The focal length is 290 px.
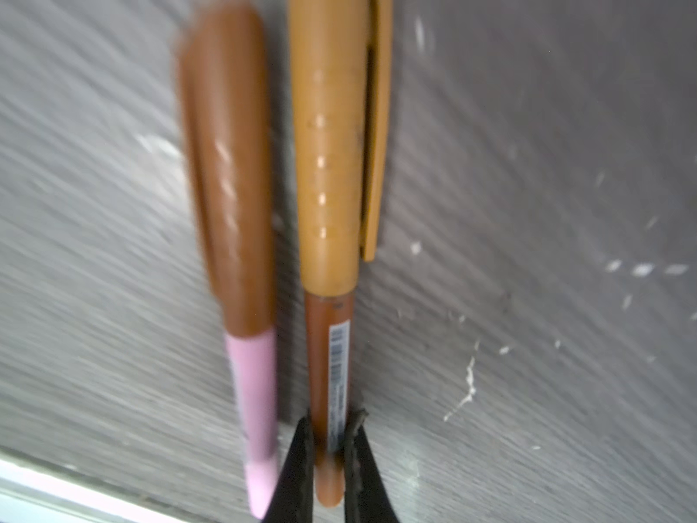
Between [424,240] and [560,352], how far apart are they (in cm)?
5.7

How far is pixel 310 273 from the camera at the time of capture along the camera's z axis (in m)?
0.064

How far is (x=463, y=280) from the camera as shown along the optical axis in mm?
79

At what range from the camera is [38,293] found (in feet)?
0.233

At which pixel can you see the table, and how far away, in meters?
(563,181), 0.070 meters

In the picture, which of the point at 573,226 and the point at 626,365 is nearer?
the point at 573,226

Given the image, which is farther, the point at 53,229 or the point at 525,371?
the point at 525,371

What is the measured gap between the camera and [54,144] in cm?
5.8

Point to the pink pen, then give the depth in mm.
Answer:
(252, 385), 74 mm

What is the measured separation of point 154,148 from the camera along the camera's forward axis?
0.196 ft

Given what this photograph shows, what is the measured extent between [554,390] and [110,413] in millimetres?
144

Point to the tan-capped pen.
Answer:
[326, 204]

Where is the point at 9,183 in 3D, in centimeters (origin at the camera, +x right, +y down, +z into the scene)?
(-7.5, -1.6, 6.0)

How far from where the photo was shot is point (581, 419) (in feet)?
0.346

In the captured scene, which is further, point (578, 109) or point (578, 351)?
point (578, 351)

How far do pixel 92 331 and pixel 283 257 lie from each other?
5.8 cm

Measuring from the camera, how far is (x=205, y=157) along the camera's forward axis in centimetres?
5.1

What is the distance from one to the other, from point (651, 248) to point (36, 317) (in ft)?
0.531

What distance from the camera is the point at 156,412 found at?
0.297 ft

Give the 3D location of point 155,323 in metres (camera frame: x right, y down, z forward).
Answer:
(-0.053, 0.016, 0.077)
